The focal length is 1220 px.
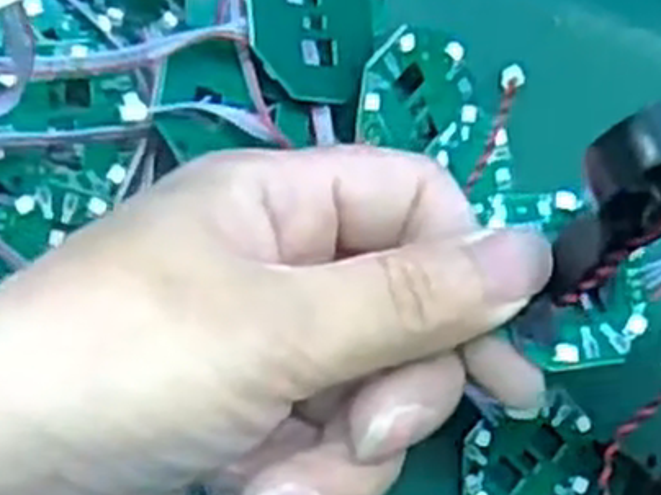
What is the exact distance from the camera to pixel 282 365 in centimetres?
19.4

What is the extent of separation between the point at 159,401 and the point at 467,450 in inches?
4.54

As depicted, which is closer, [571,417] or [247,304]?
[247,304]

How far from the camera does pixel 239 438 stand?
19.6 cm

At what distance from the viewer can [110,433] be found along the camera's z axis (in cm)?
18.7

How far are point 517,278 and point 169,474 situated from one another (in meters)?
0.071

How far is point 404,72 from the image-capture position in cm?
27.4

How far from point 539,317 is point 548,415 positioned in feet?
0.256

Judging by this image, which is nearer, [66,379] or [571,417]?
[66,379]

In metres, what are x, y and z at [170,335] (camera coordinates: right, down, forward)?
(-0.025, 0.014, 0.189)

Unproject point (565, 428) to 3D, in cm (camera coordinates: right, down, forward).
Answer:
(5.6, 4.3, 29.3)

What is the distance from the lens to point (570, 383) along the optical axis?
0.293 meters

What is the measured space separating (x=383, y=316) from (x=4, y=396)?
0.208 feet

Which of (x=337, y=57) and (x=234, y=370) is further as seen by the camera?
(x=337, y=57)

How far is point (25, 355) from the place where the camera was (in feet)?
0.610

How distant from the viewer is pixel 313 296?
19.9 cm

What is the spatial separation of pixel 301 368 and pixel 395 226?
0.045 metres

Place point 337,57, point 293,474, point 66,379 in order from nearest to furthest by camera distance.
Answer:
point 66,379 → point 293,474 → point 337,57

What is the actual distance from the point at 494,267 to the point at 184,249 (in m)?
0.056

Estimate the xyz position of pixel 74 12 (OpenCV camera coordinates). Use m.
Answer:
(-0.055, -0.050, 0.261)

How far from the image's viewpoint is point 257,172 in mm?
218

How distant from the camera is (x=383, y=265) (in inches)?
8.21

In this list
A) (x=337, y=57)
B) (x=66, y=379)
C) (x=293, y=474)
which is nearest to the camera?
(x=66, y=379)
